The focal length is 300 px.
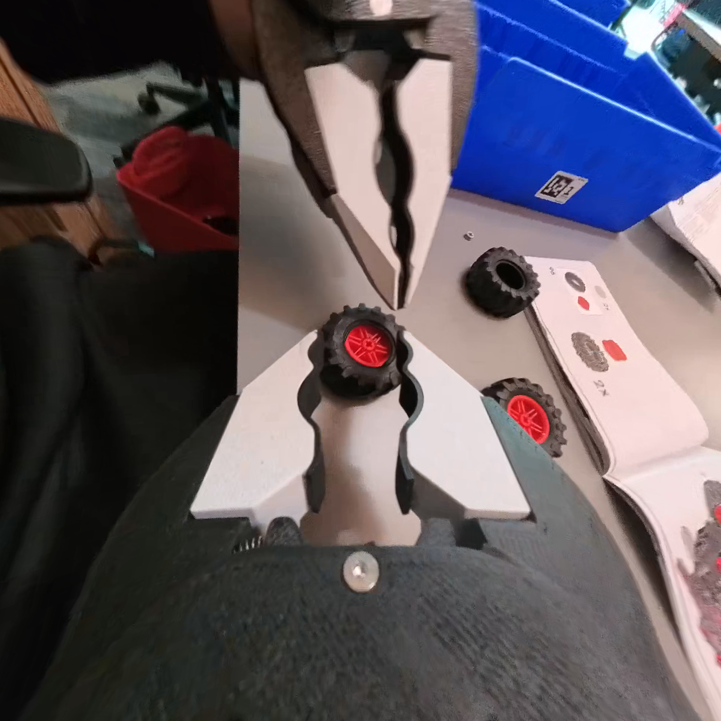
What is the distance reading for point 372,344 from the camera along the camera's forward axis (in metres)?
0.161

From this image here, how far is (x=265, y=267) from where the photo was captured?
20.2 cm

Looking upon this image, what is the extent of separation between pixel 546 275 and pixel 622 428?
0.483 ft

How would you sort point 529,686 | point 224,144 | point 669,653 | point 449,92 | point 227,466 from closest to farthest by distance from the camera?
point 529,686, point 227,466, point 449,92, point 669,653, point 224,144

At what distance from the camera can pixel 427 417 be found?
3.34 inches

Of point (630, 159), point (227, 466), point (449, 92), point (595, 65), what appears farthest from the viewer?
point (595, 65)

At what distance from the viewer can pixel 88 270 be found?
251 mm

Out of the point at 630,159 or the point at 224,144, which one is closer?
the point at 630,159

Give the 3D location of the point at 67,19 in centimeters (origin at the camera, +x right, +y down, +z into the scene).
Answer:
(-15.2, -17.7, 15.7)

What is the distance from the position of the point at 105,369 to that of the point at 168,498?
0.596ft

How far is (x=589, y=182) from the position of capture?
1.007 feet

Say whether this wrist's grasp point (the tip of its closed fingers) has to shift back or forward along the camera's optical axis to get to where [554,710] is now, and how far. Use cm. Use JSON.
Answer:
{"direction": "back", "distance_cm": 11.5}

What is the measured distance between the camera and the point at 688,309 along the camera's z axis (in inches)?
13.93

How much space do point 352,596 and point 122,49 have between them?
277 mm

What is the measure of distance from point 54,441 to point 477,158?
37.2cm

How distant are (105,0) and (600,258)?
0.445 m

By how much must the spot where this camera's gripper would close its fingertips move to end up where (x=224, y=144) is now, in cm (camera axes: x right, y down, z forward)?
(-40.0, -61.9, 73.5)

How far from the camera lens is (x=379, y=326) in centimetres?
16.7

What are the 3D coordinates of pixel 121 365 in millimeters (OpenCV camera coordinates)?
(-159, 3, 201)

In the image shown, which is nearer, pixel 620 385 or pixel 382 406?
pixel 382 406

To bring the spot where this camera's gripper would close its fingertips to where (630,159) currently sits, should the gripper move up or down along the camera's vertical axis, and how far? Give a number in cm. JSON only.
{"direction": "up", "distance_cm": 17.4}

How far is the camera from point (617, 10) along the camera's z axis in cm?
51.1

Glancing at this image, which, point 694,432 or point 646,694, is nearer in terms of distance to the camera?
point 646,694

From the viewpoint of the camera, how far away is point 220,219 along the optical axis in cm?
104.3

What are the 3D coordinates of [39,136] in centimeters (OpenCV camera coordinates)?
(-24.6, -17.2, 23.2)

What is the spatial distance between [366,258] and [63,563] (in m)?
0.212

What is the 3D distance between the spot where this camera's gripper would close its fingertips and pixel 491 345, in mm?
131
